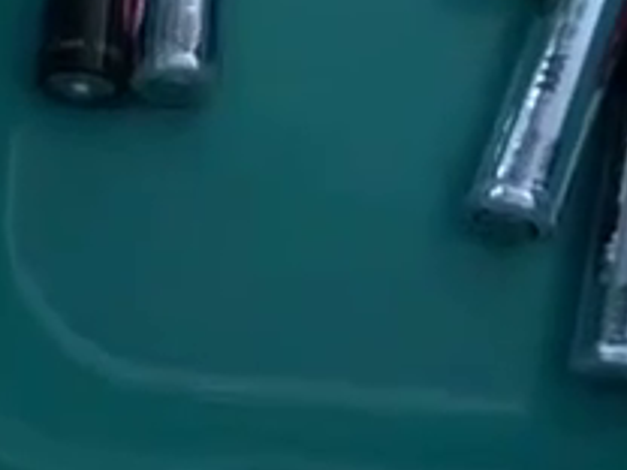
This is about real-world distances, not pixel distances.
direct distance the point at (10, 197)–the point at (251, 91): 1 in
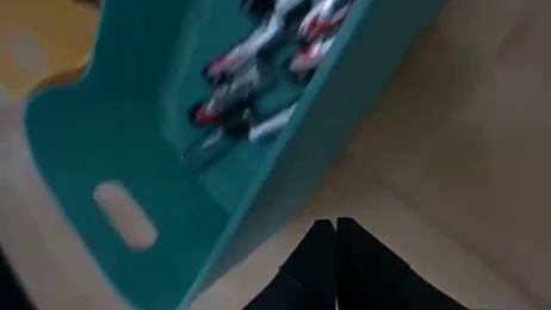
direct distance the point at (414, 143)–the point at (308, 250): 2 in
